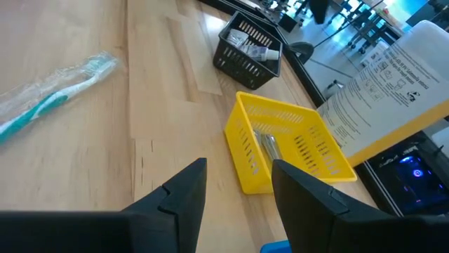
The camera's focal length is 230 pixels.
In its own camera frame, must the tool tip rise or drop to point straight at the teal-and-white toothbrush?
up

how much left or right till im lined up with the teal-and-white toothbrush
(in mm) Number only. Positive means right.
-141

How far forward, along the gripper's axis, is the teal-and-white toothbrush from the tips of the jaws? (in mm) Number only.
157

